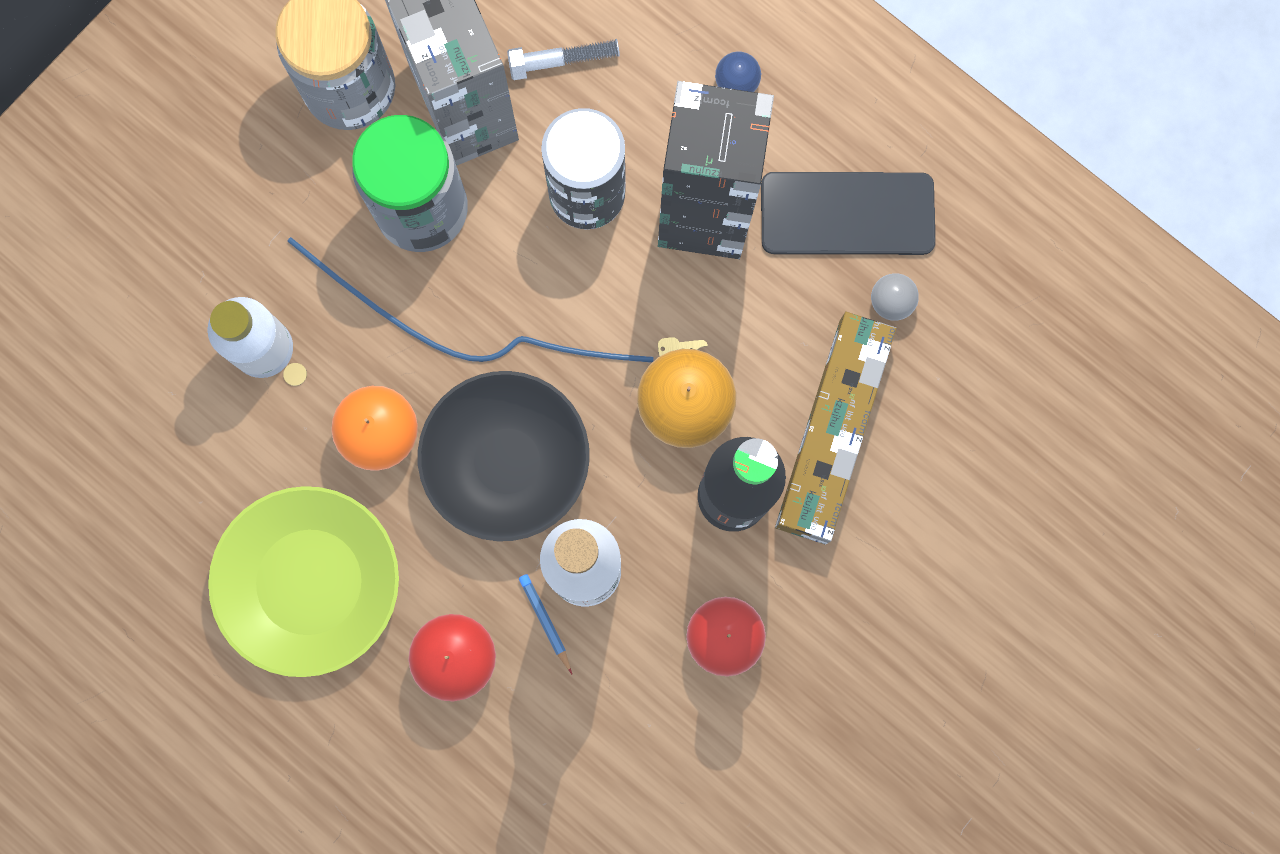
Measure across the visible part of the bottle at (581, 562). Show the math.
True size ~ 5.8 cm
Endpoints: (540, 562), (620, 562)
Size in the image = 620 - 540 = 80 px
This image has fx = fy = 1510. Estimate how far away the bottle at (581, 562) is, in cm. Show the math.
Distance from the camera = focal length * true size / size in the image = 1510 * 5.8 / 80 = 109.5 cm
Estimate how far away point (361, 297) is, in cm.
128.5
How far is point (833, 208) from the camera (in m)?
1.30
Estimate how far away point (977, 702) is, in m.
1.24
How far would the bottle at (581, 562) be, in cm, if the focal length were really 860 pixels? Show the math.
Distance from the camera = focal length * true size / size in the image = 860 * 5.8 / 80 = 62.4 cm
